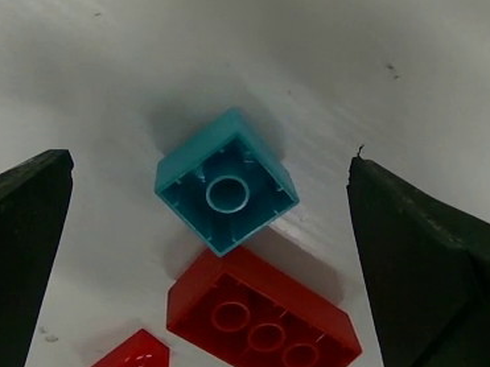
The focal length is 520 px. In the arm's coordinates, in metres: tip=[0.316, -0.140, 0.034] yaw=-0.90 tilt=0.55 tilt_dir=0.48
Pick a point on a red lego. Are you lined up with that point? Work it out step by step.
Red lego: pixel (234, 305)
Spot straight below the gripper: (204, 156)
Gap right in the image: about 0.010 m
Gap up in the image: about -0.056 m
Image right, in the arm's axes = (cos(yaw), sin(yaw)) = (cos(-0.90), sin(-0.90)) = (0.622, -0.783)
Image up, in the arm's axes = (-sin(yaw), cos(yaw)) = (0.783, 0.622)
Move = gap right * image right + gap up * image up = 0.010 * (0.622, -0.783) + (-0.056) * (0.783, 0.622) = (-0.038, -0.043) m
New position = tip + move = (0.316, -0.140) + (-0.038, -0.043) = (0.278, -0.183) m
Distance to move = sqrt((-0.038)^2 + (-0.043)^2) = 0.057 m
Lined up (within 0.02 m)? 0.057 >= 0.02, so no
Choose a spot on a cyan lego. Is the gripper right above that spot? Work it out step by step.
Cyan lego: pixel (225, 182)
Spot straight below the gripper: (204, 156)
Gap right in the image: about 0.008 m
Gap up in the image: about -0.010 m
Image right, in the arm's axes = (cos(yaw), sin(yaw)) = (cos(-0.90), sin(-0.90)) = (0.622, -0.783)
Image up, in the arm's axes = (-sin(yaw), cos(yaw)) = (0.783, 0.622)
Move = gap right * image right + gap up * image up = 0.008 * (0.622, -0.783) + (-0.010) * (0.783, 0.622) = (-0.003, -0.012) m
New position = tip + move = (0.316, -0.140) + (-0.003, -0.012) = (0.313, -0.152) m
Distance to move = sqrt((-0.003)^2 + (-0.012)^2) = 0.012 m
Lined up (within 0.02 m)? 0.012 < 0.02, so yes
